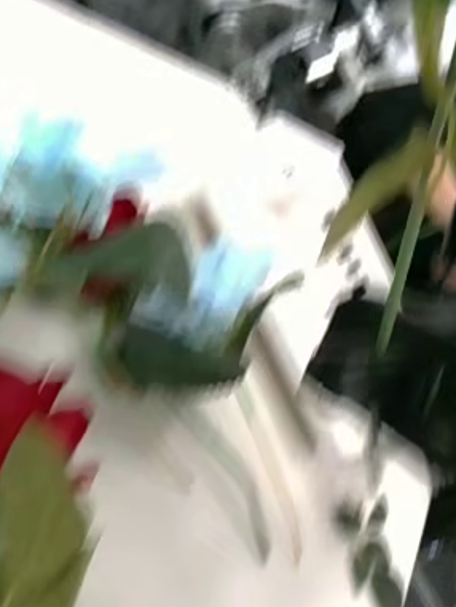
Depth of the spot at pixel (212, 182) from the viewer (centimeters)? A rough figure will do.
Maybe 67 centimeters.
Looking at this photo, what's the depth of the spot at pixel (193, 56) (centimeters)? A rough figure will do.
I'd estimate 218 centimeters.
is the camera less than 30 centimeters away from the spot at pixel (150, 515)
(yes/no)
No
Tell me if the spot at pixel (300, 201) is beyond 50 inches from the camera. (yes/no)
No
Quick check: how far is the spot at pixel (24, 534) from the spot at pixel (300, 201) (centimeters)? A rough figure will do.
They're about 68 centimeters apart.
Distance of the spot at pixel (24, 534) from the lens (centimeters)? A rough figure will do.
It's 26 centimeters away.
